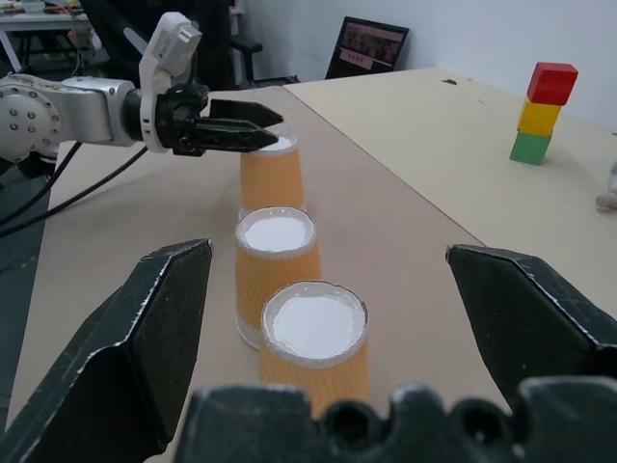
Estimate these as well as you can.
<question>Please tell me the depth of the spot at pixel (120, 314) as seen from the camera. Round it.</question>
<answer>6 cm.</answer>
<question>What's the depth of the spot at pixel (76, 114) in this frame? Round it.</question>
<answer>33 cm.</answer>
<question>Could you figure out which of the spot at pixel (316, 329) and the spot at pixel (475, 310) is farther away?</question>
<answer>The spot at pixel (316, 329).</answer>
